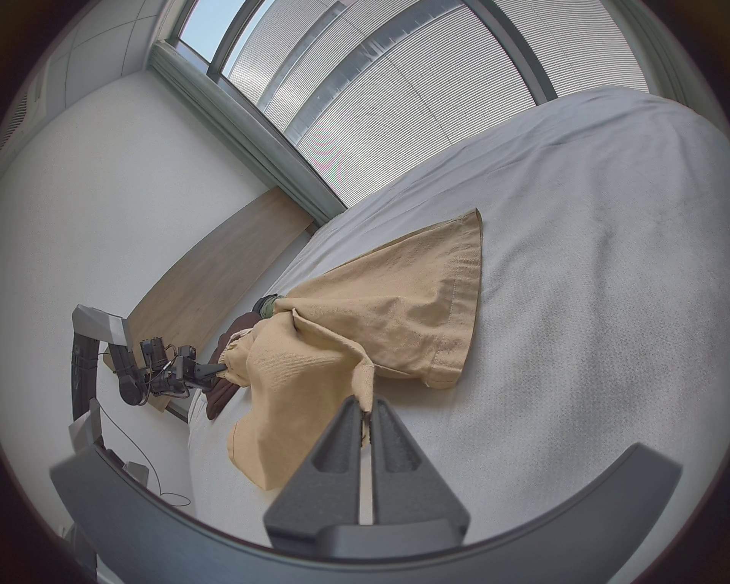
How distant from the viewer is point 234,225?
101.7 centimetres

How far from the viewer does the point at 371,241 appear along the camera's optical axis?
17.61 inches

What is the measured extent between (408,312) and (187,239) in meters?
1.271

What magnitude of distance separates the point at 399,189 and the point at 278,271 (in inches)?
34.28

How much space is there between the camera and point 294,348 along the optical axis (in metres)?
0.135

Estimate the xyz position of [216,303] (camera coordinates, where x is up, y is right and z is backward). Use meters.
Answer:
(-0.054, -0.761, -0.865)

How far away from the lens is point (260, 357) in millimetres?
138

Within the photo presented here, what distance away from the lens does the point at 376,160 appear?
1.068 metres

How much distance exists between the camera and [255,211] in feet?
3.695

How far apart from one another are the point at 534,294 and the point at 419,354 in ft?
0.329

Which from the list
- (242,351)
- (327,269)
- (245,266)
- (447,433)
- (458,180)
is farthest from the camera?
(245,266)

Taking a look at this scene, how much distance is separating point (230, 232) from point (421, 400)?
50.27 inches

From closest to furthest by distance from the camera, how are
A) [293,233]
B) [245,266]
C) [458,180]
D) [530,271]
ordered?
[530,271] → [458,180] → [245,266] → [293,233]

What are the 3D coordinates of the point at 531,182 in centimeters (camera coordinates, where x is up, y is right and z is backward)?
(15.4, 23.3, -19.9)

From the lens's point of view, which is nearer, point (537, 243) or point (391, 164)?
point (537, 243)

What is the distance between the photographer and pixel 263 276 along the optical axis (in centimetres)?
109.5

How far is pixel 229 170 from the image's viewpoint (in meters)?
1.078

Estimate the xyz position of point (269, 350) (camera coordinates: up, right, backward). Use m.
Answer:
(-0.044, -0.073, -0.139)

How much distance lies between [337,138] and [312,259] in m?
0.874

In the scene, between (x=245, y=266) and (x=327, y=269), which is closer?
(x=327, y=269)

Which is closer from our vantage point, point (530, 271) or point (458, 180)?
point (530, 271)

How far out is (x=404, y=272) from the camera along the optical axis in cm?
25.0

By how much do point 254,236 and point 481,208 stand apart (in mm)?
1221
